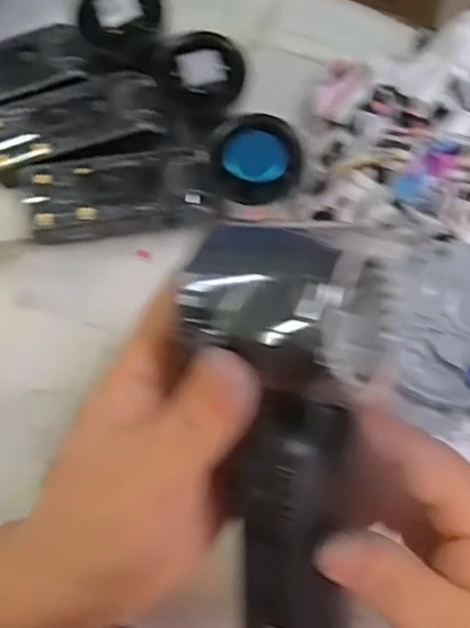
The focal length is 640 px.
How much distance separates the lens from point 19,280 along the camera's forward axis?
16.18 inches

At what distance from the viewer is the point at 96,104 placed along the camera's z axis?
15.59 inches

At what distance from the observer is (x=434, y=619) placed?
20.6 cm

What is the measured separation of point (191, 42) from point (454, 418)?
0.902 feet

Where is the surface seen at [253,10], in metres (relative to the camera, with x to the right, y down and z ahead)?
(0.015, -0.225, 0.467)

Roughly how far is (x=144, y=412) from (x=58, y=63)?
0.296 meters

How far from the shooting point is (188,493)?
0.209 m

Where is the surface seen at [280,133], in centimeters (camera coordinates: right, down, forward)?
(2.8, -10.6, 36.8)

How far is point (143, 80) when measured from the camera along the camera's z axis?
1.327ft

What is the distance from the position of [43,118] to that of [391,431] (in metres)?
0.287

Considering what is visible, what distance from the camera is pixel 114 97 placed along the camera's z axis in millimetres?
401

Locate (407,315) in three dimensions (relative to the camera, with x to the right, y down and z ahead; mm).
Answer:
(102, 0, 364)

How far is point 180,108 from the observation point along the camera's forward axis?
0.389m

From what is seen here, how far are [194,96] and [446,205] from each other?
6.54 inches

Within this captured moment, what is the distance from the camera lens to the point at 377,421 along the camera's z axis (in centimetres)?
22.5

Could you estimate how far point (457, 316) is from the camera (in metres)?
0.365
